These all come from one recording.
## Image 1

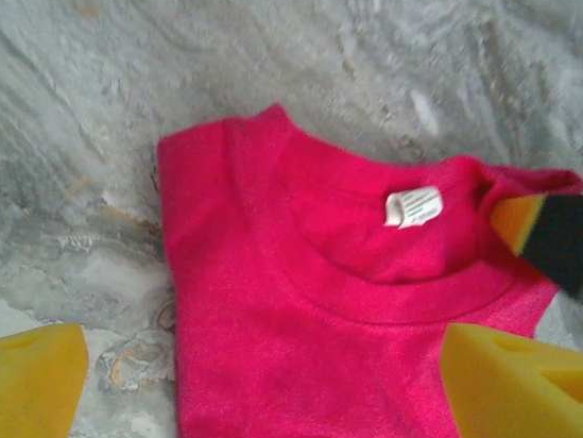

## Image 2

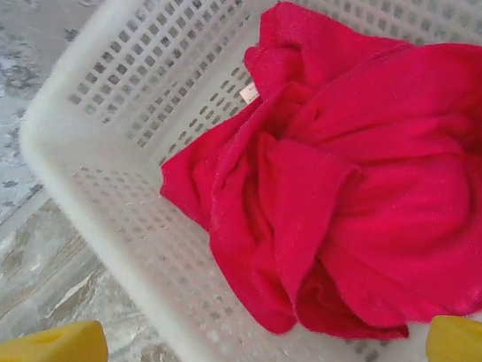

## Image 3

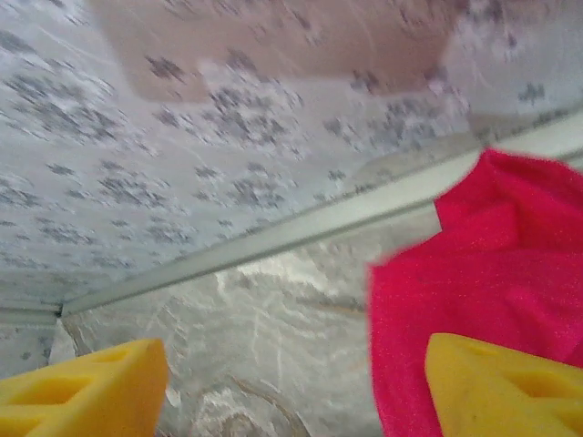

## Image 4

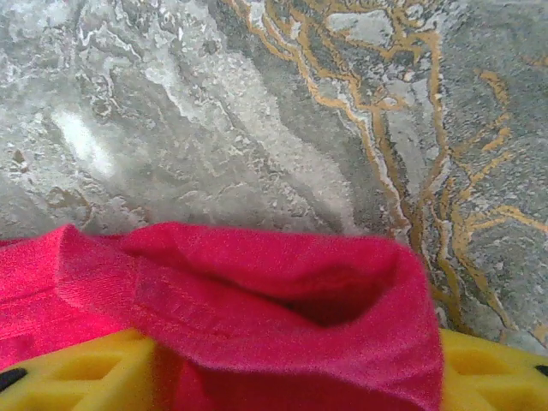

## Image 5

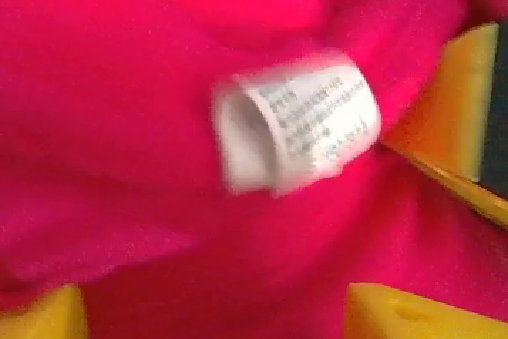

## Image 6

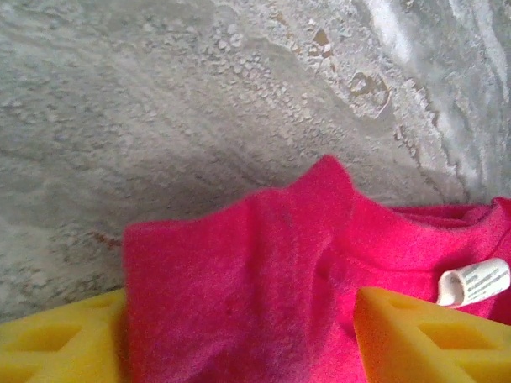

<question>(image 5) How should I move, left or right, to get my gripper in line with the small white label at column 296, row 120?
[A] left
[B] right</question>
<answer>[B]</answer>
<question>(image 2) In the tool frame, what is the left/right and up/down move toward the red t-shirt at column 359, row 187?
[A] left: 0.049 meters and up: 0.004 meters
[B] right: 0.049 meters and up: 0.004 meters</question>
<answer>[B]</answer>
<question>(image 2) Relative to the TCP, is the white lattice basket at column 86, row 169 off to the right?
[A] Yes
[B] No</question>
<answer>[B]</answer>
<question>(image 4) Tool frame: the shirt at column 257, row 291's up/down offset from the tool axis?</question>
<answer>up: 0.017 meters</answer>
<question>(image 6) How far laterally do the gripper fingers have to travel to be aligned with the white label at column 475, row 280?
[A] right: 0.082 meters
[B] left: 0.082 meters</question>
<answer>[A]</answer>
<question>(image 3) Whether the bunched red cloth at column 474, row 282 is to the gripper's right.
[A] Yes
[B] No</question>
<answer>[A]</answer>
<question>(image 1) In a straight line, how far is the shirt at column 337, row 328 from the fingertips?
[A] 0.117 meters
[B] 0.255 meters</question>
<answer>[A]</answer>
